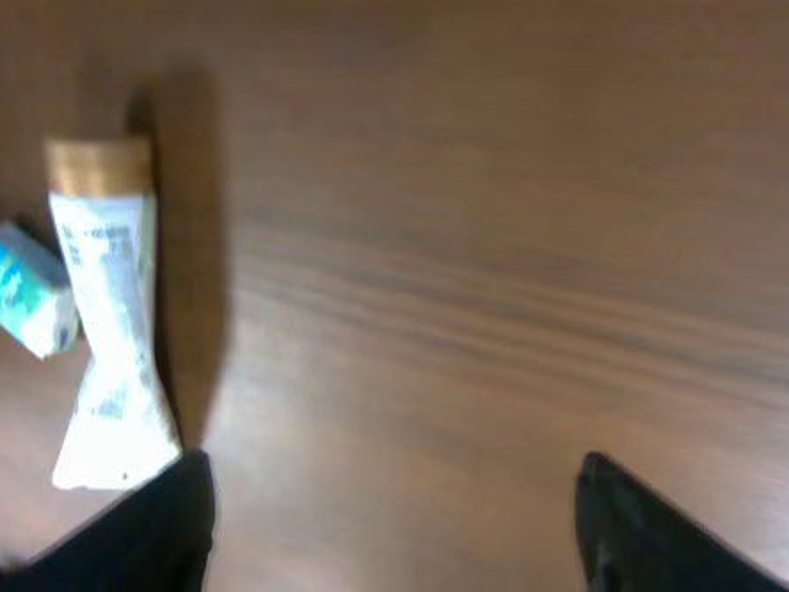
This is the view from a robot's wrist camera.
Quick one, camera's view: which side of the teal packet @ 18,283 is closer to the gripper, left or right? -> Right
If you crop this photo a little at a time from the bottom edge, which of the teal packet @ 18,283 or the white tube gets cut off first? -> The white tube
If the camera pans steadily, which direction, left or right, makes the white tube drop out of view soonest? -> Right
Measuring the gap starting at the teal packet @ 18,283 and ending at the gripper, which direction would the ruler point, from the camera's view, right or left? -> Right
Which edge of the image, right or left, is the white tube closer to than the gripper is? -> Left
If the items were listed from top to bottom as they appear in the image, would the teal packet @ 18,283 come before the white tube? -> Yes
